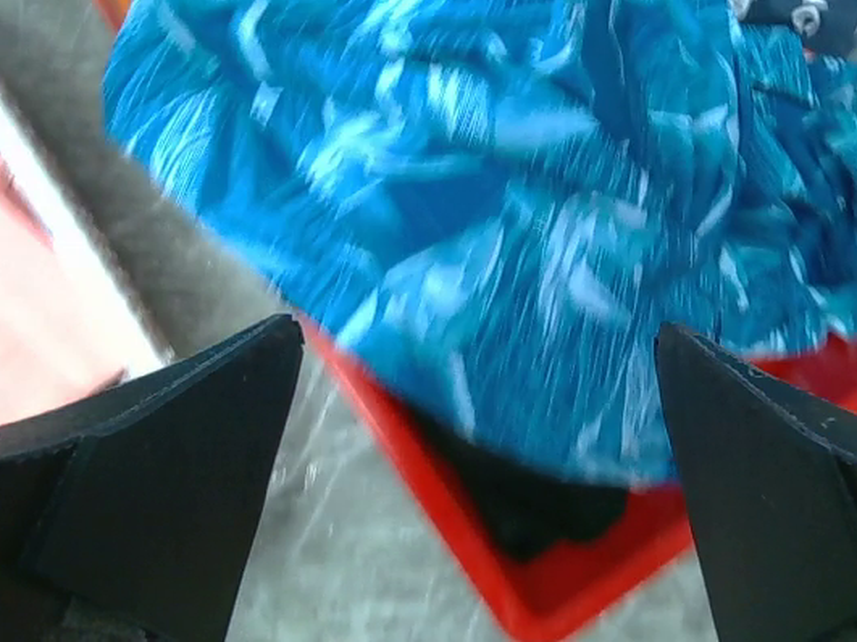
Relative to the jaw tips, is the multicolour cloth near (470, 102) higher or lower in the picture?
higher
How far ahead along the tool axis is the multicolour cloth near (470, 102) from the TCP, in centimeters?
10.1 cm
